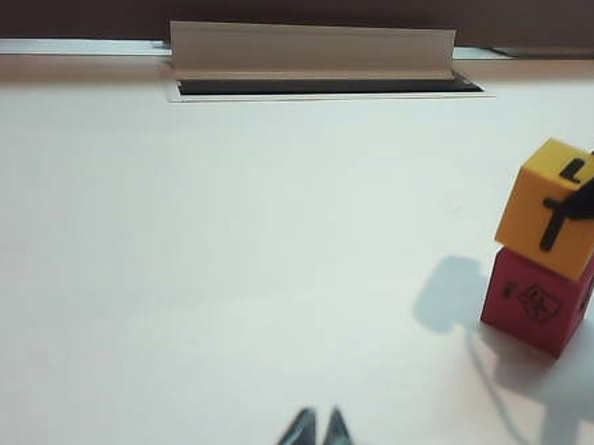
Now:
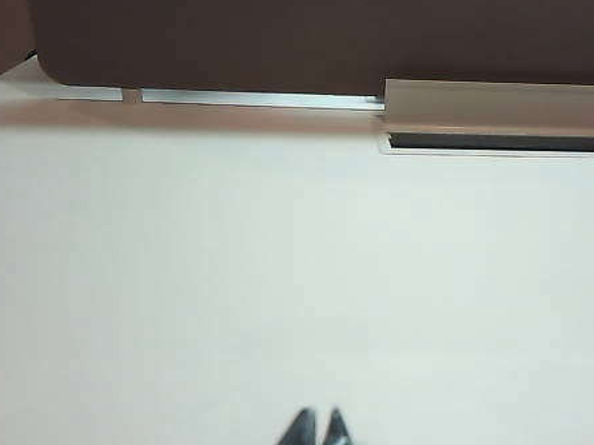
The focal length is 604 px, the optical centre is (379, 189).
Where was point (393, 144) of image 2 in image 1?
[182, 92]
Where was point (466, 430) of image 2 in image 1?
[255, 373]
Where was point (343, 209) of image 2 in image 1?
[122, 163]
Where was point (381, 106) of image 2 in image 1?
[168, 51]
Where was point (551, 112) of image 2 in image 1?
[347, 55]
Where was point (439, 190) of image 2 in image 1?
[232, 137]
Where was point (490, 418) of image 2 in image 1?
[280, 357]
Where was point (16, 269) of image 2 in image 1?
out of view
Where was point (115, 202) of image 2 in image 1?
out of view
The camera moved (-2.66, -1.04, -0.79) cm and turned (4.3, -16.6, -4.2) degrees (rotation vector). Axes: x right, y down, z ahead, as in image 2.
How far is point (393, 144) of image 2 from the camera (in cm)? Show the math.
Match in image 1: (182, 92)
Lens distortion: small
With the camera's turn undone = (182, 92) rotated by (-4.3, 16.6, 4.2) degrees = (370, 135)
Shift in x = 370 - 393 = -23 px
Pixels from centre = 370 - 379 = -9 px
Depth = (focal length * move right - pixels from centre * move ahead) / shift = (604 * (-2.66) - (-9) * (-0.79)) / (-23) = (-1606.64 - 7.11) / (-23) = -1613.75 / (-23) = 70.2 cm
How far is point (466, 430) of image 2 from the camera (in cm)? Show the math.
Match in image 1: (255, 373)
Lens distortion: small
With the camera's turn undone = (255, 373) rotated by (-4.3, 16.6, 4.2) degrees = (416, 416)
Shift in x = 416 - 466 = -50 px
Pixels from centre = 416 - 379 = 37 px
Depth = (focal length * move right - pixels from centre * move ahead) / shift = (604 * (-2.66) - 37 * (-0.79)) / (-50) = (-1606.64 - (-29.23)) / (-50) = -1577.41 / (-50) = 31.5 cm
